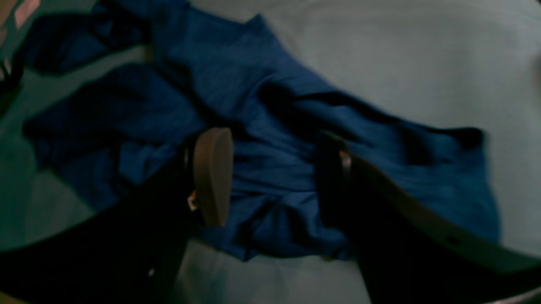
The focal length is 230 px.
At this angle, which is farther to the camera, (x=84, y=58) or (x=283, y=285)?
(x=84, y=58)

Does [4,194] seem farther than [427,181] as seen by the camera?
Yes

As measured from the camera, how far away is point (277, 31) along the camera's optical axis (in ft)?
0.903

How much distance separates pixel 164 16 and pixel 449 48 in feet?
1.103

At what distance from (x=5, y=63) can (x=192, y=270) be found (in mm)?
445

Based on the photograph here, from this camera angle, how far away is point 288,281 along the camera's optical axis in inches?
8.12

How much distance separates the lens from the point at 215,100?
23.7 centimetres

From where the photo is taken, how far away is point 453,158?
197mm

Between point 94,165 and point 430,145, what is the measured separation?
352 millimetres

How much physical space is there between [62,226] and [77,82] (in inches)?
7.66

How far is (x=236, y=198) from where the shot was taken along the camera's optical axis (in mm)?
225

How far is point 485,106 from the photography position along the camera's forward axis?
0.680 feet

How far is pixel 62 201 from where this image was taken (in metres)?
0.271

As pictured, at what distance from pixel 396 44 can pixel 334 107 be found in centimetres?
10.1

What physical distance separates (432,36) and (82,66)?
17.53 inches

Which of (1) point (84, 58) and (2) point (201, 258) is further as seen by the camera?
(1) point (84, 58)

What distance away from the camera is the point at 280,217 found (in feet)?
0.680

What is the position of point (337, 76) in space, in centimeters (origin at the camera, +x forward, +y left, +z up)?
(24.4, -6.9, 8.0)

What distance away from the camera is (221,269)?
223 mm

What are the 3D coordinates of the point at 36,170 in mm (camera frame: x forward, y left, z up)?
(287, 294, -23)

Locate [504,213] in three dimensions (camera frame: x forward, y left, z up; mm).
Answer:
(184, -188, -50)
